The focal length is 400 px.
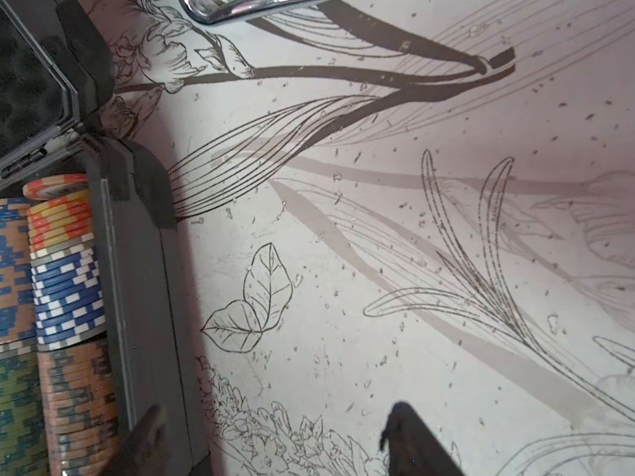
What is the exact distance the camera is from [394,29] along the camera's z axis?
17.8 centimetres

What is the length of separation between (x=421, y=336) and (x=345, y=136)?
0.088 metres

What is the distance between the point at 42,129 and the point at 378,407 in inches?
8.38

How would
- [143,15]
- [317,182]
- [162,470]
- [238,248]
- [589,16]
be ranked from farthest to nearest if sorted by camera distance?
[143,15] > [238,248] > [317,182] > [589,16] > [162,470]

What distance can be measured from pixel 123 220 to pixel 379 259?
12.5 centimetres

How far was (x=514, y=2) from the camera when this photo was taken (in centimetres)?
16.0

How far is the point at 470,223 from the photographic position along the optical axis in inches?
6.69

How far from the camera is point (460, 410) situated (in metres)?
0.174

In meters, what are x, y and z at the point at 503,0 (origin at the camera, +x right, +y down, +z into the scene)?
(0.073, -0.088, 0.161)

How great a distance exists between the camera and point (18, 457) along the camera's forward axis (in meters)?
0.200

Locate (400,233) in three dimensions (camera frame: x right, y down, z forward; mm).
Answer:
(35, -3, 181)

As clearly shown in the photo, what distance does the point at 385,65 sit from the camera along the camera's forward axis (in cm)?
18.1

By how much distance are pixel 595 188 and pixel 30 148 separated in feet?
0.875

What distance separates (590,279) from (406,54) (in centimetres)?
10.7

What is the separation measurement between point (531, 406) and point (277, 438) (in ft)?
0.376

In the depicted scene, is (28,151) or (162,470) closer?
(162,470)

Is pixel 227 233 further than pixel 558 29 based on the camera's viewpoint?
Yes

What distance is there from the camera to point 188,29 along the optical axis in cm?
22.8

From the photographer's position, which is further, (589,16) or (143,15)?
(143,15)

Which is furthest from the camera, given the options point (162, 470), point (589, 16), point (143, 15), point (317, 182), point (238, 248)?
point (143, 15)

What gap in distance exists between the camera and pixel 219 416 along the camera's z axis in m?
0.225

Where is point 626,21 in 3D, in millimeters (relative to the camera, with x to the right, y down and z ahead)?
(107, -71, 147)

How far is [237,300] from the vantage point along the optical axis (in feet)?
0.715
